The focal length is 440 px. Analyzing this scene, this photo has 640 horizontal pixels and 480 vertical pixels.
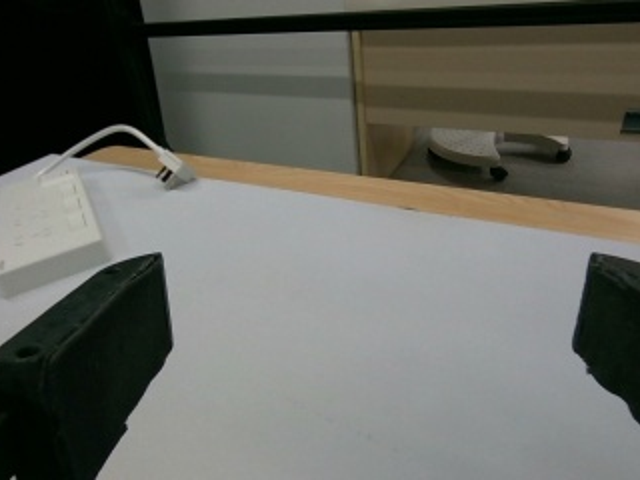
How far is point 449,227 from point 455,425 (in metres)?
0.200

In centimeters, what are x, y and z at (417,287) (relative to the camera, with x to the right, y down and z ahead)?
(7.2, 3.5, 32.2)

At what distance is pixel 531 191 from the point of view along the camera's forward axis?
1.650m

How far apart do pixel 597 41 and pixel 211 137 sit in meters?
1.363

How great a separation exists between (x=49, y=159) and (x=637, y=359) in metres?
0.753

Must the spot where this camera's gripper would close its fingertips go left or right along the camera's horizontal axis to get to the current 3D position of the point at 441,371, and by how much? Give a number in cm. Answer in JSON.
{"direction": "right", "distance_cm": 6.0}

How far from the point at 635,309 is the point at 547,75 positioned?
4.525 feet

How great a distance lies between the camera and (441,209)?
1.477ft

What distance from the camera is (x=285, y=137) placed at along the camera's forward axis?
1.668 m

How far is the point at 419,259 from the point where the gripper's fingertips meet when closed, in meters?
0.250

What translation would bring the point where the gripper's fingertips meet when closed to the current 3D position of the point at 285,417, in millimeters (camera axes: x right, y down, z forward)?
(-31, 92, 131)

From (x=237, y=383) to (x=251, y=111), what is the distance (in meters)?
1.526

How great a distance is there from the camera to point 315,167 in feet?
5.551

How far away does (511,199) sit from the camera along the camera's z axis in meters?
0.455

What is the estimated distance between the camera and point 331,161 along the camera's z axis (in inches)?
65.11

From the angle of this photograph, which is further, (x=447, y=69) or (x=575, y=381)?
(x=447, y=69)

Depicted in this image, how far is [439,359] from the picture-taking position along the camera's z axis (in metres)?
0.264

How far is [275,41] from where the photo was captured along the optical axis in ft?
4.861

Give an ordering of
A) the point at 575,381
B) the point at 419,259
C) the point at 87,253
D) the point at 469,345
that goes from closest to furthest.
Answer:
the point at 575,381
the point at 469,345
the point at 419,259
the point at 87,253

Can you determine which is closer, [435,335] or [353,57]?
[435,335]

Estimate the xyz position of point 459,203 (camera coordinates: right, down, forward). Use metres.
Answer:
(0.148, -0.039, 0.459)

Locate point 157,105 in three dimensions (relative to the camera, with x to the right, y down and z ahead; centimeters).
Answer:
(-55.4, -46.0, 149.0)

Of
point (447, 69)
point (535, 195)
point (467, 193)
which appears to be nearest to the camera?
point (467, 193)

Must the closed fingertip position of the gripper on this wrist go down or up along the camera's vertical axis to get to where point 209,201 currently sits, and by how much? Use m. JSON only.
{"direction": "up", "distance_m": 0.049}

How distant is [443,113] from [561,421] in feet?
4.341

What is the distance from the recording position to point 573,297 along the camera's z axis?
0.296m

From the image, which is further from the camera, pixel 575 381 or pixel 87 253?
pixel 87 253
